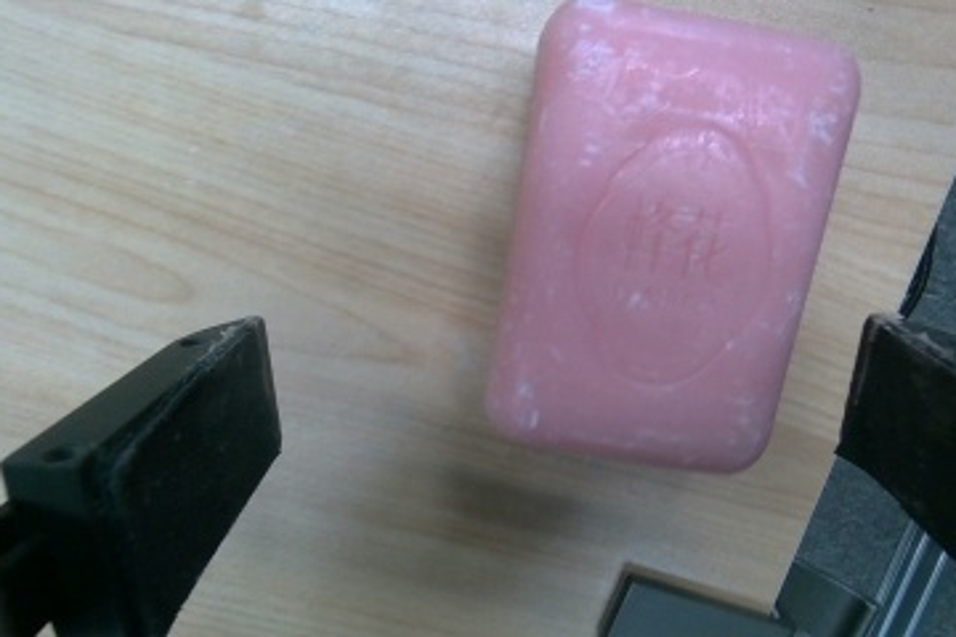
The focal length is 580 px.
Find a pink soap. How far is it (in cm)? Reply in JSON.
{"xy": [694, 107], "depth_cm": 9.0}
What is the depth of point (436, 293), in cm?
12.4
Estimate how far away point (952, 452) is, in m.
0.07
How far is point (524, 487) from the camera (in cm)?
13.3
